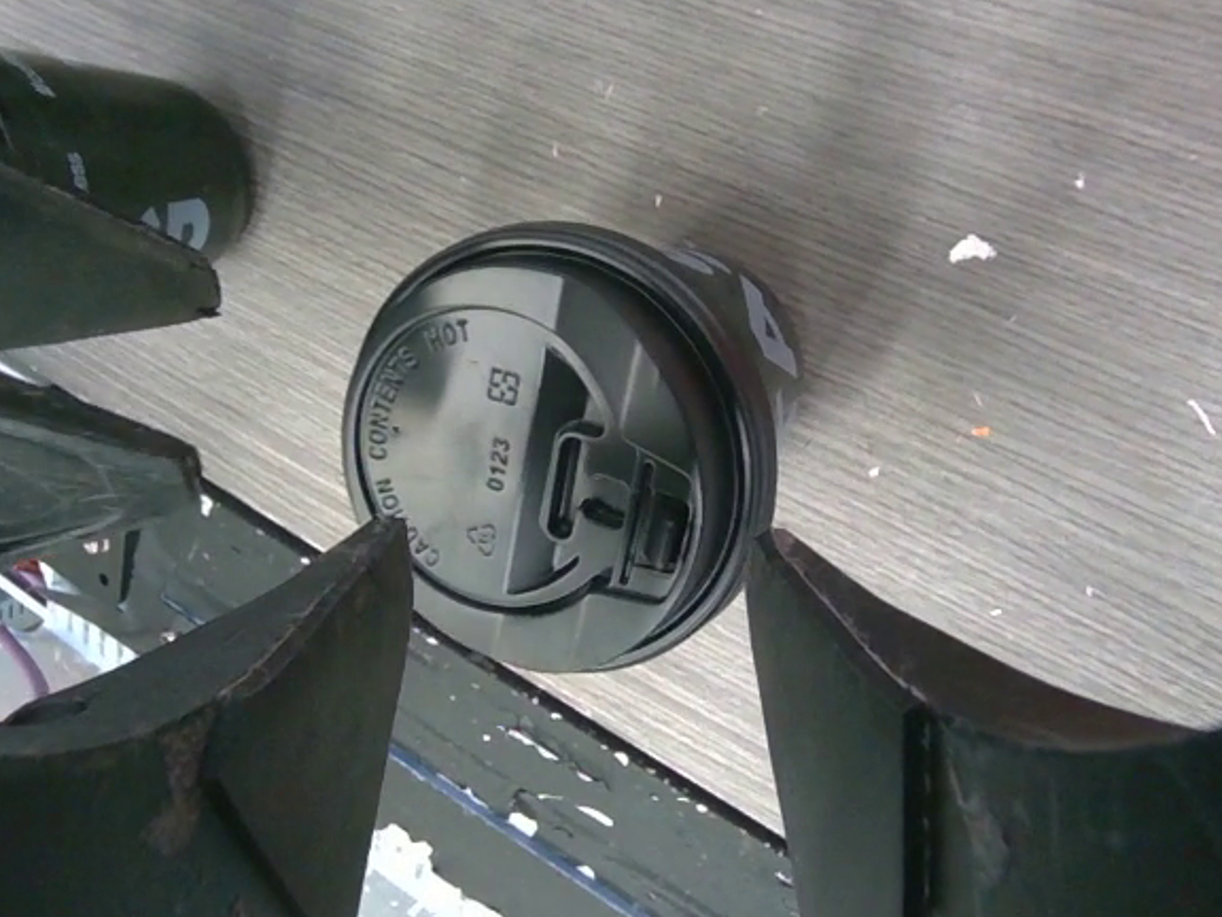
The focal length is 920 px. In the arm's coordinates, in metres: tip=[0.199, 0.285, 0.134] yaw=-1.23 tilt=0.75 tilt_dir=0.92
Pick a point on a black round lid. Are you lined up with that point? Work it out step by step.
Black round lid: pixel (535, 421)
Spot straight below the gripper: (613, 518)
Error right in the image: about -0.016 m
Error up in the image: about 0.015 m
Image right, in the arm's axes = (cos(yaw), sin(yaw)) = (cos(-1.23), sin(-1.23)) = (0.334, -0.942)
Image up, in the arm's axes = (-sin(yaw), cos(yaw)) = (0.942, 0.334)
Move = error right * image right + error up * image up = -0.016 * (0.334, -0.942) + 0.015 * (0.942, 0.334) = (0.009, 0.020) m
Target = tip + move = (0.199, 0.285) + (0.009, 0.020) = (0.208, 0.305) m
Distance to move = sqrt(0.009^2 + 0.020^2) = 0.022 m
Lined up (within 0.02 m)? 0.022 >= 0.02, so no
